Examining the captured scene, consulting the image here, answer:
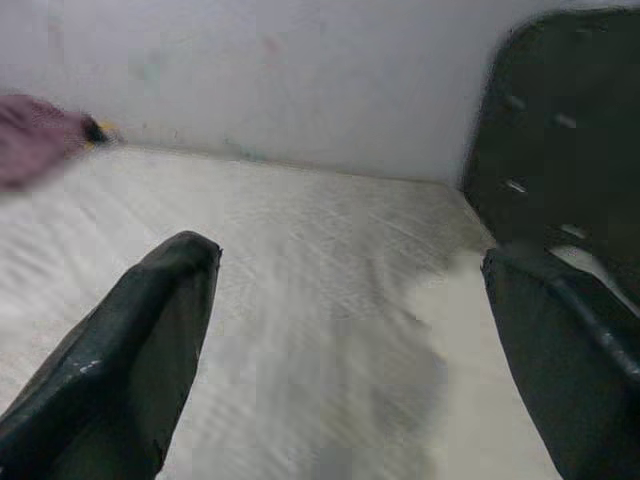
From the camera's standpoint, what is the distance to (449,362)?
0.519m

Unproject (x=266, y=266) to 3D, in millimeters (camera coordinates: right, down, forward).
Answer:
(-110, 65, 853)

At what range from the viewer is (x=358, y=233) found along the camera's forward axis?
1022mm

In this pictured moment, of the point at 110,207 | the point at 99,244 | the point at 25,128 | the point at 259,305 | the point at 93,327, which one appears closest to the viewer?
the point at 93,327

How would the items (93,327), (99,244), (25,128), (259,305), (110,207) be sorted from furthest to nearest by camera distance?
(25,128) → (110,207) → (99,244) → (259,305) → (93,327)

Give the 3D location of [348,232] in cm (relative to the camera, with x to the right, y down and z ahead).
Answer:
(7.4, -0.8, 102.1)

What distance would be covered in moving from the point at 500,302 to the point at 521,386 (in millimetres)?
19

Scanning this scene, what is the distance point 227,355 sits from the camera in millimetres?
627

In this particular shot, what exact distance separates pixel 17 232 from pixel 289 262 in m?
0.588

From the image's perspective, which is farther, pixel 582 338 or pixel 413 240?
pixel 413 240

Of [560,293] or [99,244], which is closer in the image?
[560,293]

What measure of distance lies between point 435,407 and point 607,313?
48.4 centimetres

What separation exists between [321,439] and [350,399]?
7.8 centimetres

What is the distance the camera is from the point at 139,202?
1.049 metres

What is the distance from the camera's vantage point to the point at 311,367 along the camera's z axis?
62.6 cm

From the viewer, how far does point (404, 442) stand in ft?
1.749

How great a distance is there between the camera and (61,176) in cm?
114.8

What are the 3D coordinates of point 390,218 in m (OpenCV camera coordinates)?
(0.197, -0.047, 1.119)

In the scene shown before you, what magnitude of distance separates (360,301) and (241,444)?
355mm

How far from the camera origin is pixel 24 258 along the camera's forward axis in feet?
2.622

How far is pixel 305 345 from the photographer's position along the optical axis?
0.666 metres

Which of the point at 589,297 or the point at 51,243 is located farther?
the point at 51,243

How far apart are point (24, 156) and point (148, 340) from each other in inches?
54.85
